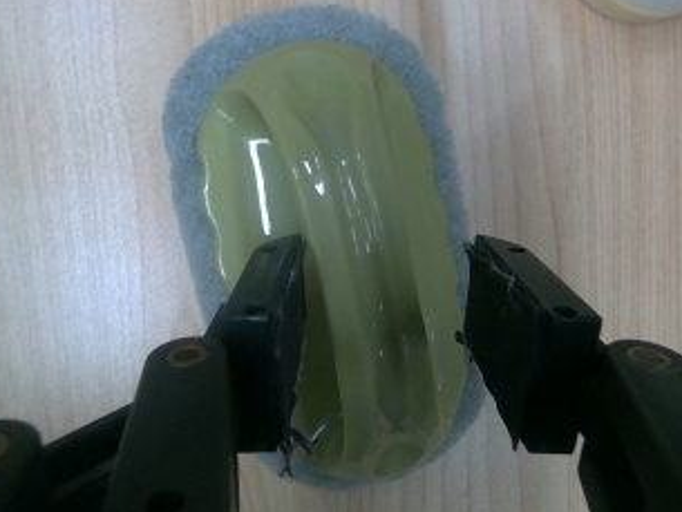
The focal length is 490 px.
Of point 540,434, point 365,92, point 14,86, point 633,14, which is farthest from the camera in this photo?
point 633,14

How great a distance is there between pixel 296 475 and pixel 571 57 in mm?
161

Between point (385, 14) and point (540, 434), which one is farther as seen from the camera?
point (385, 14)

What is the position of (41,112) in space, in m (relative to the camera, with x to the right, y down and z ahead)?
(-0.086, -0.041, 0.138)

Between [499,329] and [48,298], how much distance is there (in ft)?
0.423

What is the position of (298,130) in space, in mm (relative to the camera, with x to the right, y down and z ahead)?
(-9, -27, 106)

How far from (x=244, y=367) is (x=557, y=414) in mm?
50

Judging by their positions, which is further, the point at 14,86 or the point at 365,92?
the point at 14,86

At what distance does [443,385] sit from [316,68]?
0.083 m

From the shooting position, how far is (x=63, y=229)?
142mm

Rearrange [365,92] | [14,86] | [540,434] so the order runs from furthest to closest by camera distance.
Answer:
[14,86] → [365,92] → [540,434]

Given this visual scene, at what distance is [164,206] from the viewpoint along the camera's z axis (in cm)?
14.6

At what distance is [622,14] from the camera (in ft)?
0.521

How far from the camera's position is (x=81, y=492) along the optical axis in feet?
0.200

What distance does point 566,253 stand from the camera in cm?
17.0

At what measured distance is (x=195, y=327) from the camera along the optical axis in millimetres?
151

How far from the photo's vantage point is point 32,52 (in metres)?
0.136

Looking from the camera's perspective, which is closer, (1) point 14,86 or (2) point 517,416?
(2) point 517,416

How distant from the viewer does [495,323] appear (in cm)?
9.0

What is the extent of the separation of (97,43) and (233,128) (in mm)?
58

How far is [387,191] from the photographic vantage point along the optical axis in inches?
4.51

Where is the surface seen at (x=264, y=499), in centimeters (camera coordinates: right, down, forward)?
(-2.5, 8.2, 16.1)

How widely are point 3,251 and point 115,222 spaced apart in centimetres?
3.3
